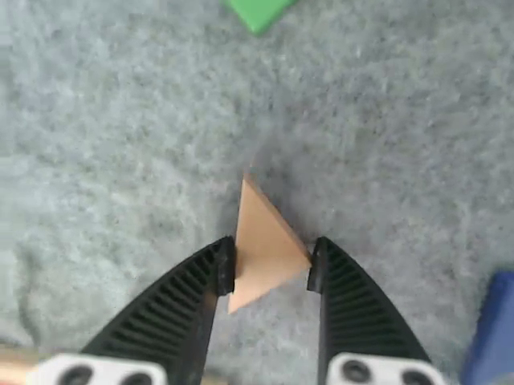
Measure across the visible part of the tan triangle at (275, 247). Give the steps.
Physical span: about 2.3 cm
Endpoints: (235, 243), (307, 251)
Span in pixels = sqrt((307 - 235)^2 + (251 - 243)^2) = 72 px
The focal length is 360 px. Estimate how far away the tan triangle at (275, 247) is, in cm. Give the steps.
Distance from the camera = focal length * physical span / span in pixels = 360 * 2.3 / 72 = 11.5 cm
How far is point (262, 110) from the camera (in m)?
0.11
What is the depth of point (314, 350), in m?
0.14
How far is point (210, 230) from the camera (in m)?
0.12
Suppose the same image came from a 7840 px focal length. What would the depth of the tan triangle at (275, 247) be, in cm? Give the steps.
Distance from the camera = focal length * physical span / span in pixels = 7840 * 2.3 / 72 = 250.4 cm
